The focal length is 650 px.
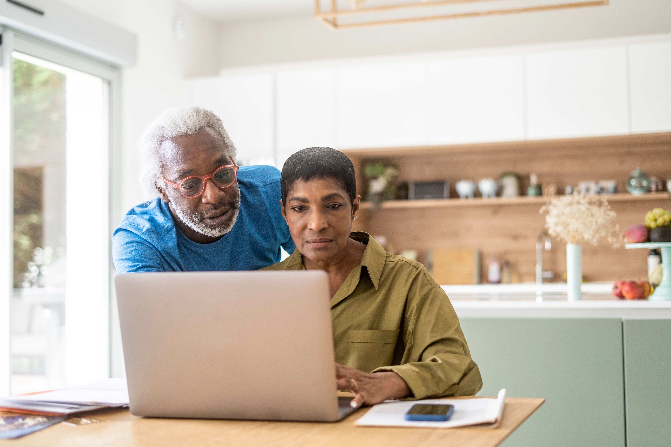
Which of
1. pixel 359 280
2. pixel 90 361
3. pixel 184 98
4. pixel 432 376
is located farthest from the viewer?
pixel 184 98

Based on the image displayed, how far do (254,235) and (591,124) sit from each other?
2811 millimetres

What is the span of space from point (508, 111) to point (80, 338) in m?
2.91

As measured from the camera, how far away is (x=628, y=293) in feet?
9.46

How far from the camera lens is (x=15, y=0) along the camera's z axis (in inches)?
120

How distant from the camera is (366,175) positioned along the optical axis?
470 cm

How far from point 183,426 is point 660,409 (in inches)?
91.5

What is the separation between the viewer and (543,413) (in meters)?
2.80

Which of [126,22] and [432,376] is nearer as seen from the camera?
[432,376]

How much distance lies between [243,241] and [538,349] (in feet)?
5.13

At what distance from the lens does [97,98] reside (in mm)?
3863

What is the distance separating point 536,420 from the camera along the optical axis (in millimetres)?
2803

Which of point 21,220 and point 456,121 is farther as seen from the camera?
point 456,121

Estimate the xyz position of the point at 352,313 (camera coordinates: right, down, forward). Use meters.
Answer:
(0.04, 0.20, 1.42)

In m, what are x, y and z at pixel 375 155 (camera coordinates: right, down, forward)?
(0.28, -0.49, 4.67)

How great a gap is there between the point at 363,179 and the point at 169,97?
1493mm

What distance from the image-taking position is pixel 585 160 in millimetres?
4445

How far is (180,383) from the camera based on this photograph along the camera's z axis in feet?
3.50

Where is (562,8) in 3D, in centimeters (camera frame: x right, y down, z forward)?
(95, -90, 273)

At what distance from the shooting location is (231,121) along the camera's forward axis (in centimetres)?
454

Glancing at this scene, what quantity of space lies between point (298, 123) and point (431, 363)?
3.37m

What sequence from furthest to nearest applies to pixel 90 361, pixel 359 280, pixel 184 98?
pixel 184 98, pixel 90 361, pixel 359 280

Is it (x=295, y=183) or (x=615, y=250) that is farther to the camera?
(x=615, y=250)
